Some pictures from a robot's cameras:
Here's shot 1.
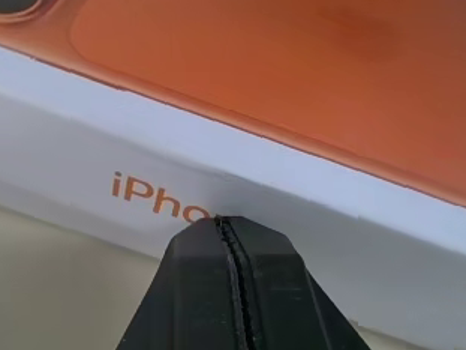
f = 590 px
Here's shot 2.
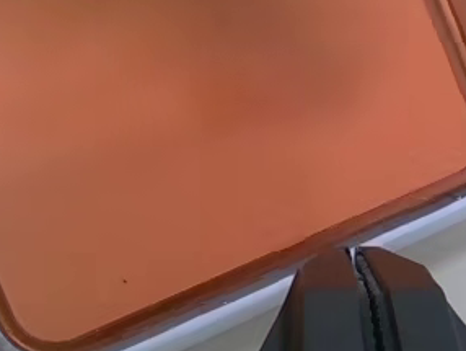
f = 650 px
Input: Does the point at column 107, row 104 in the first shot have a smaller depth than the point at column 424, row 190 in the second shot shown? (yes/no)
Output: Yes.
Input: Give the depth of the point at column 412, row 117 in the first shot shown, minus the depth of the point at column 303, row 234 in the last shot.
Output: -0.03 metres.
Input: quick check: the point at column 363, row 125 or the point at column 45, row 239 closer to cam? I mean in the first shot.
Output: The point at column 363, row 125.
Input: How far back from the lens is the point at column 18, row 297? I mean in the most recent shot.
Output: Approximately 0.12 metres.
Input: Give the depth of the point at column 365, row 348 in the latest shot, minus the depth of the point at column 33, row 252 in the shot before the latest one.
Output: -0.05 metres.
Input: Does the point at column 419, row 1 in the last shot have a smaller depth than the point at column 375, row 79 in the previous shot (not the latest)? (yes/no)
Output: No.
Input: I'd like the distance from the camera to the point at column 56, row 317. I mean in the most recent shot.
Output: Approximately 0.12 metres.
